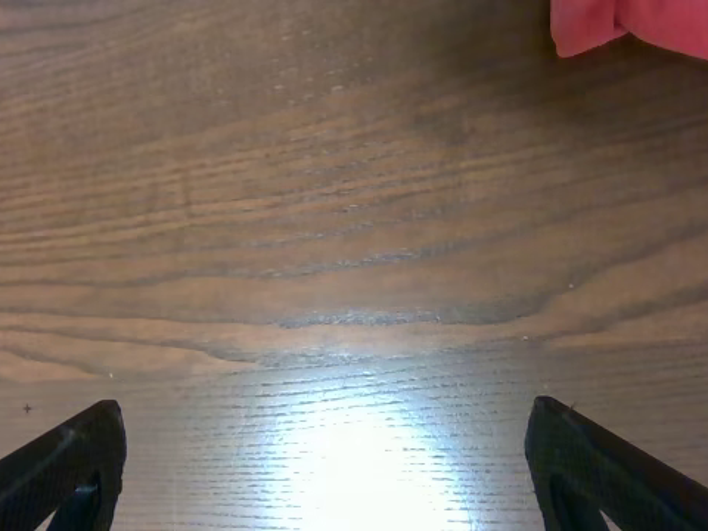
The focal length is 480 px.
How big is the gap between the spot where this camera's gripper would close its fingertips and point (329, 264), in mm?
148

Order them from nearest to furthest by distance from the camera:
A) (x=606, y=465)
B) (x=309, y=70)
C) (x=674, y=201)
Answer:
(x=606, y=465) → (x=674, y=201) → (x=309, y=70)

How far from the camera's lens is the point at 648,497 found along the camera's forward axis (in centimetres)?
6.3

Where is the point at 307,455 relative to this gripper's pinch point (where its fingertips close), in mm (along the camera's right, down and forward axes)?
(-18, 64, 154)

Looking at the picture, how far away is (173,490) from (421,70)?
0.856 ft

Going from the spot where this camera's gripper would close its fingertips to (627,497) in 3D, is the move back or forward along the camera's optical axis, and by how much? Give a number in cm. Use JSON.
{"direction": "back", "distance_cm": 2.9}

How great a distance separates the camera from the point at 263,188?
0.242 m

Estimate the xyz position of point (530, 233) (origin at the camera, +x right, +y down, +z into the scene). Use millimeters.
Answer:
(78, -14, 219)

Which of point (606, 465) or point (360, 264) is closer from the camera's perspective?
point (606, 465)

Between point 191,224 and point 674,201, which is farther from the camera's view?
point 191,224

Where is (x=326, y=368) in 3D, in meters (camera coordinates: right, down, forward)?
(-0.014, 0.052, 0.243)

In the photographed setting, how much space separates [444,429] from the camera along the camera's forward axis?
0.233 meters

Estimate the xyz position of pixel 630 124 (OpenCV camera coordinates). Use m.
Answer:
(0.116, -0.059, 0.208)

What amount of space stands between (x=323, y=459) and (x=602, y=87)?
217mm

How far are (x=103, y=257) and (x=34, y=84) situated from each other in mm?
110

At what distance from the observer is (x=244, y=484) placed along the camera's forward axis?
25.7cm

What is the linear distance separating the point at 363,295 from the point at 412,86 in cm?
10.1

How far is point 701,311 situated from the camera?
0.208m

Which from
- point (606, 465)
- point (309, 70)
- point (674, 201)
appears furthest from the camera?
point (309, 70)

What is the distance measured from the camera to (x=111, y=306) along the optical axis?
0.872 ft

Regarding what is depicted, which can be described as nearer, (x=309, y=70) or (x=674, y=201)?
(x=674, y=201)

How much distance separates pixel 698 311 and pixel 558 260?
0.059 m

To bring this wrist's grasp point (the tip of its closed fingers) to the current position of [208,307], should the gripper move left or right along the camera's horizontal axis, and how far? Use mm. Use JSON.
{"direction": "left", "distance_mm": 72}

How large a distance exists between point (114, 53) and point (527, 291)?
247mm

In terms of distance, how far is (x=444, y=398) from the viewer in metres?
0.232

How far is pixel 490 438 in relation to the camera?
0.753ft

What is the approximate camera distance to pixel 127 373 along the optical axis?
26.7 cm
